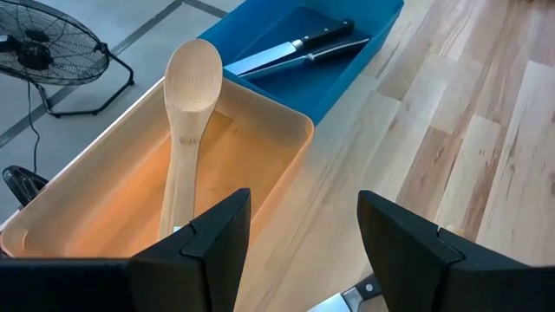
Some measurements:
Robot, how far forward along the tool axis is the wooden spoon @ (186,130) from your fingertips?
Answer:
around 7.6 in
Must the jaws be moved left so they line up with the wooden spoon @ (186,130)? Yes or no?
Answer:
yes
